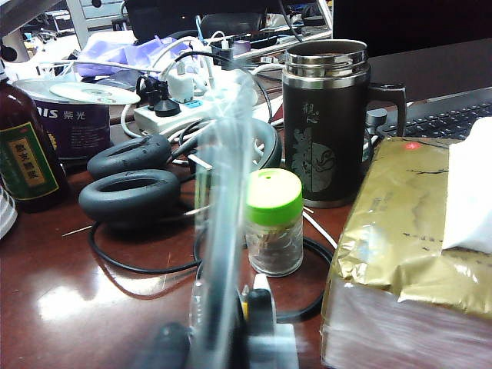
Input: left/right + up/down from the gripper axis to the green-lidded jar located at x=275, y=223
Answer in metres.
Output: 0.024 to the right, 0.076 down
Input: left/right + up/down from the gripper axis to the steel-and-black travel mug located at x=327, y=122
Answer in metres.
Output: 0.074 to the right, 0.037 down
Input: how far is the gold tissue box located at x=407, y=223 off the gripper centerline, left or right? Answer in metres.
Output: 0.094 to the right
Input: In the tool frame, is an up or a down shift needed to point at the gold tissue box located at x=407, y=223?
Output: down
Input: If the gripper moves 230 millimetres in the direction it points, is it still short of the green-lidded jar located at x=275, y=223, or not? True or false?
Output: False
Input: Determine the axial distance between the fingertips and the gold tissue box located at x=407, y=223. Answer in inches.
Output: 3.7
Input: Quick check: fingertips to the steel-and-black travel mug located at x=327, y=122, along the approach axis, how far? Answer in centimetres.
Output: 23.8
